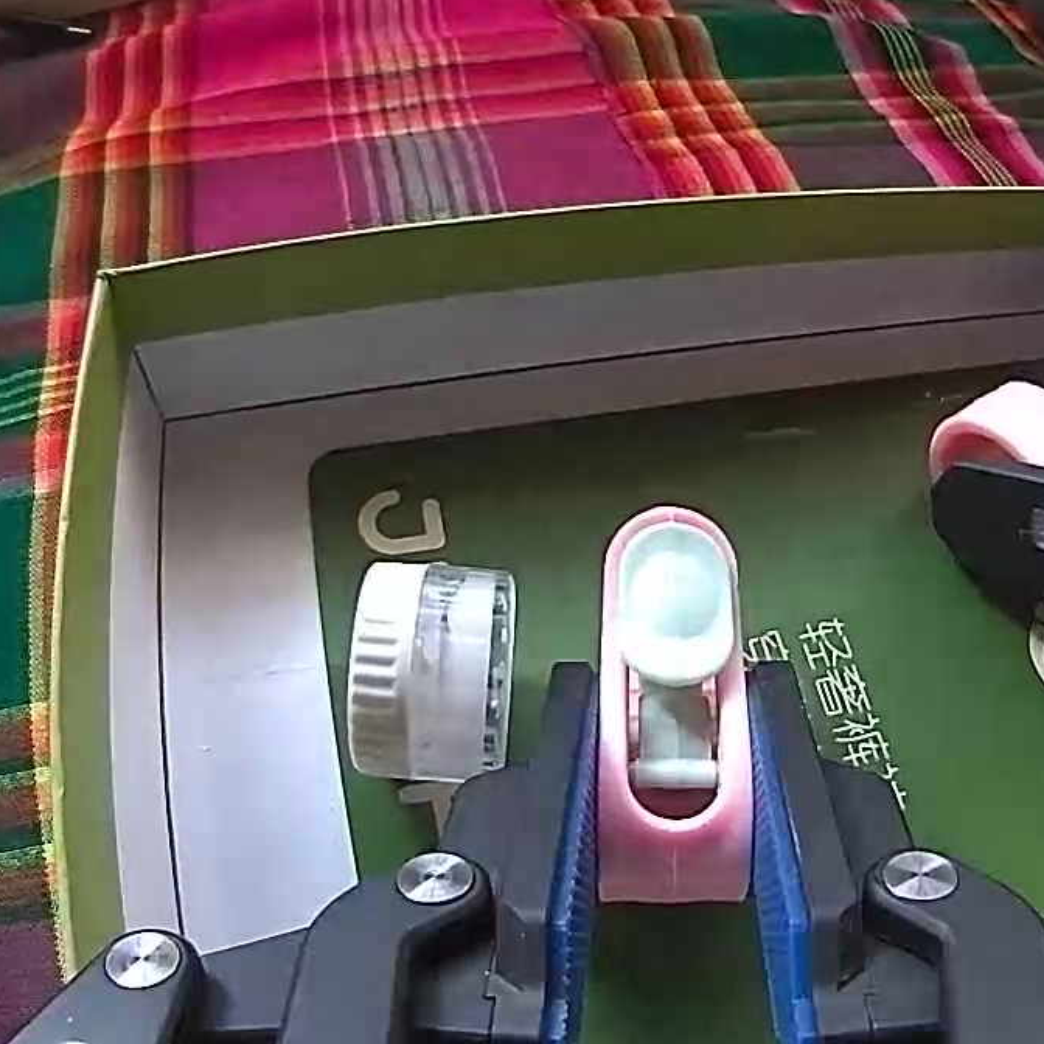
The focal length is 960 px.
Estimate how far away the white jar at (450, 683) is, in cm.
11.1
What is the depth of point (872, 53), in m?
0.24
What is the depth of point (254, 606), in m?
0.13
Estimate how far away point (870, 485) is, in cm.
16.0
